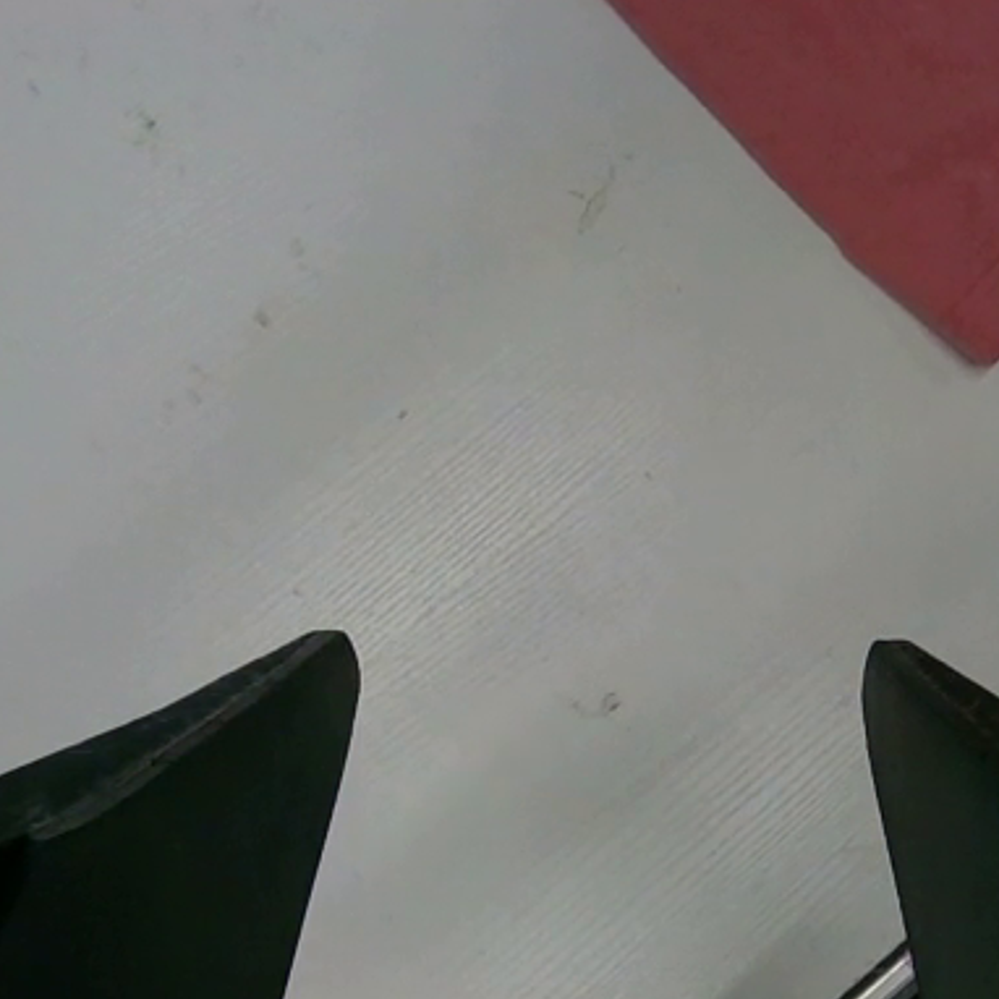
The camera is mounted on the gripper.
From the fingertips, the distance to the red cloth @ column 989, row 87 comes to 14 inches.
